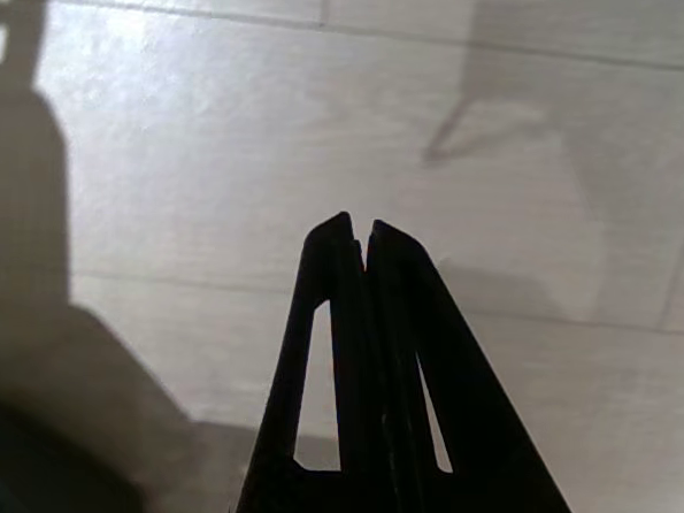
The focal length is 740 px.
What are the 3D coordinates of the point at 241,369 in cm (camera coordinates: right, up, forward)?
(-8.1, -9.1, 59.0)

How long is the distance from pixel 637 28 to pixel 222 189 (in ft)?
0.99

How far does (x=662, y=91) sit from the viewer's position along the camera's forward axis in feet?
1.68

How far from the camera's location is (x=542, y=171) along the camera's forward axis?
0.53 metres

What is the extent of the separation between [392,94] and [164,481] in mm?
376

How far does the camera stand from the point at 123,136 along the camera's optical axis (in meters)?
0.52

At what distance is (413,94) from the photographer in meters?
0.51

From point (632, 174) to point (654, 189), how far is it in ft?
0.07

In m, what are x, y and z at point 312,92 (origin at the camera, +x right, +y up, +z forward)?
(-0.021, 0.113, 0.511)

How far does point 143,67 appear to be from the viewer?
19.85 inches

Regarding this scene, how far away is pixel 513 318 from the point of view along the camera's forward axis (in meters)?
0.57

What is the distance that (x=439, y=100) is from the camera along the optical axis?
1.686 ft

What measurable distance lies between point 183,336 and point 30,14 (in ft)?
0.84

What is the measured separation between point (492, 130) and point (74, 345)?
361 mm

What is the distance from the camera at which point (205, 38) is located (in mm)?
498

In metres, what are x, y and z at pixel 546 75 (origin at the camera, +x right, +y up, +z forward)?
(0.137, 0.122, 0.508)

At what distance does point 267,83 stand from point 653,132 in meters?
0.27

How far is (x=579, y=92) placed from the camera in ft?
1.68
